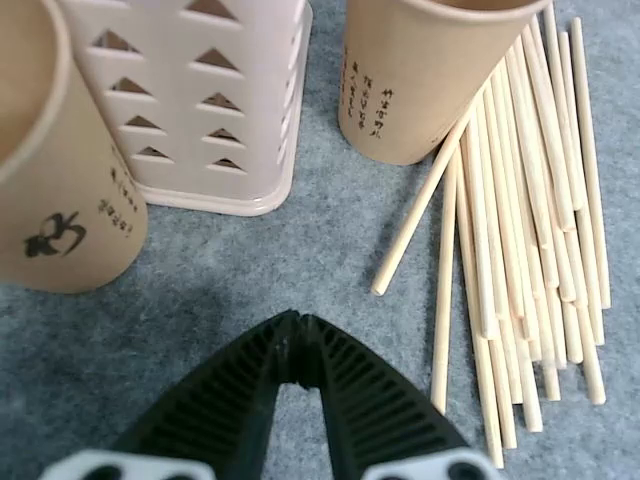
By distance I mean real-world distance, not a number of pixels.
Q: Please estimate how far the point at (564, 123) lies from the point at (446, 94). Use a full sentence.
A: The point at (564, 123) and the point at (446, 94) sit about 10.3 centimeters from each other.
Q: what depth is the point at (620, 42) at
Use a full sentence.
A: From the lens, the point at (620, 42) is about 28.2 centimeters away.
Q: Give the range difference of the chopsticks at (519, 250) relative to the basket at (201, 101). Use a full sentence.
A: The chopsticks at (519, 250) are more remote from the camera than the basket at (201, 101) by 5.9 centimeters.
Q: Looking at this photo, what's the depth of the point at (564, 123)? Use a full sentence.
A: The camera is separated from the point at (564, 123) by 23.1 centimeters.
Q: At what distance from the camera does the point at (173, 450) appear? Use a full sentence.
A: The point at (173, 450) lies at roughly 7.8 centimeters from the camera.
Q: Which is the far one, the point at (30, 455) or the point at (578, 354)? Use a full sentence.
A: As for the point at (30, 455) and the point at (578, 354), the farther away is the point at (578, 354).
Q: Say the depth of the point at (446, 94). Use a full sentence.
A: Measured from the camera, the point at (446, 94) is 16.2 centimeters away.
